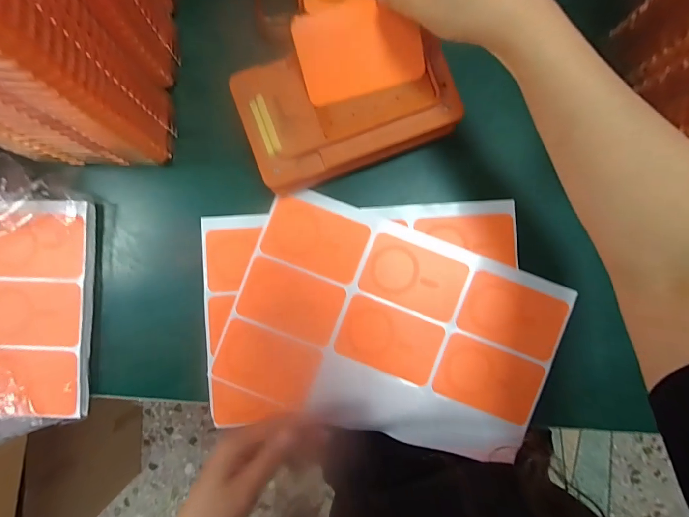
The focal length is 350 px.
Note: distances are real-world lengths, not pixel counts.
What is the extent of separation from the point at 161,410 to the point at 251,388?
98.7 centimetres

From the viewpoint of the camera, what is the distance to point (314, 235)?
398 millimetres

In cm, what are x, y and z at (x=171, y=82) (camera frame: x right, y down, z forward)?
(-19.0, -19.3, 38.8)

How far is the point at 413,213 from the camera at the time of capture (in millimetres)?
397

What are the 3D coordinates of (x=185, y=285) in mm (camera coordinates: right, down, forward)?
(-217, 37, 484)

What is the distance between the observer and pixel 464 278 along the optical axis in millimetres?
391

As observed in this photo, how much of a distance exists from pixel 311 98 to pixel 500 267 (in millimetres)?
265

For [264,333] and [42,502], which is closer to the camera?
[264,333]

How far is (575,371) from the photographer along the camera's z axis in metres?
0.433

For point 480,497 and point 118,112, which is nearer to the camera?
point 118,112

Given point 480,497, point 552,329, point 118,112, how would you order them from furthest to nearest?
point 552,329 > point 480,497 > point 118,112

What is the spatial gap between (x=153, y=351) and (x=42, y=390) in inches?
4.31

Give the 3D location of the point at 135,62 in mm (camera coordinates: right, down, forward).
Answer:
(-197, -185, 334)

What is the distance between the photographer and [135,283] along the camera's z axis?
437 mm

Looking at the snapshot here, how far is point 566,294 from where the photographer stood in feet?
1.275

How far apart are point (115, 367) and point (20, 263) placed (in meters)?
0.152

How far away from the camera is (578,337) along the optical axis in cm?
42.5

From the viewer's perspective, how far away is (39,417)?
380 mm

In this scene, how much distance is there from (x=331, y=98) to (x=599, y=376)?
427 mm

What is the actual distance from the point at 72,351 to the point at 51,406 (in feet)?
0.216

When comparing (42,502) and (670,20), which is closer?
(670,20)

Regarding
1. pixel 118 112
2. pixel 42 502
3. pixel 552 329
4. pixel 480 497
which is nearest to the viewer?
pixel 118 112

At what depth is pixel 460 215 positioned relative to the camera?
0.402m
